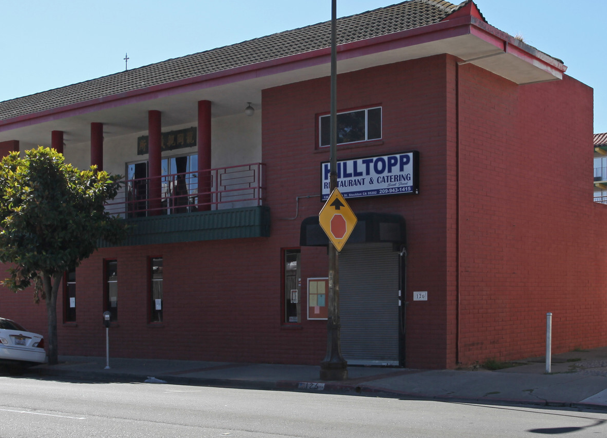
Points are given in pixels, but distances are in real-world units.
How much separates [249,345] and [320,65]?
678 cm

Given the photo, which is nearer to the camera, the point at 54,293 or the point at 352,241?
the point at 352,241

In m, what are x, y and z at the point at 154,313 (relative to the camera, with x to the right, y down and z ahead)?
(-3.97, 2.52, 23.47)

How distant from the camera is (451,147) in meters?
17.8

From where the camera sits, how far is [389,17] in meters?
18.7

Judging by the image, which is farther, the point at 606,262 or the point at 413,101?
the point at 606,262

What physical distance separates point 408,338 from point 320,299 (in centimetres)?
249

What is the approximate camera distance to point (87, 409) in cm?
1238

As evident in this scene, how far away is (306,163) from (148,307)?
255 inches

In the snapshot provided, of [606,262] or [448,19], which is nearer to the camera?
[448,19]

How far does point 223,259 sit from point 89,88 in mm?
8508

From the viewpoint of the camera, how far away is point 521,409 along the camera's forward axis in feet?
41.2

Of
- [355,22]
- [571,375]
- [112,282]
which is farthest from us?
[112,282]

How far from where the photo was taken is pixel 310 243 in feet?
60.8

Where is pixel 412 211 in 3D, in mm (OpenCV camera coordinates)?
(2263, -150, 18161)

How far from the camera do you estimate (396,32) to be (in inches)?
677

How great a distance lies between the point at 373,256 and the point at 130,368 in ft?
20.3

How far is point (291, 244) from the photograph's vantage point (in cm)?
2019

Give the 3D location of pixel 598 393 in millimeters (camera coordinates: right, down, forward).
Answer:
(4592, 2715, 13629)

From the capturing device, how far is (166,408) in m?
12.5

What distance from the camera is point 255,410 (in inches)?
477

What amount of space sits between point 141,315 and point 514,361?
9839 mm

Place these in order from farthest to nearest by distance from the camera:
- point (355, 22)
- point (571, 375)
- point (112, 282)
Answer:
point (112, 282)
point (355, 22)
point (571, 375)
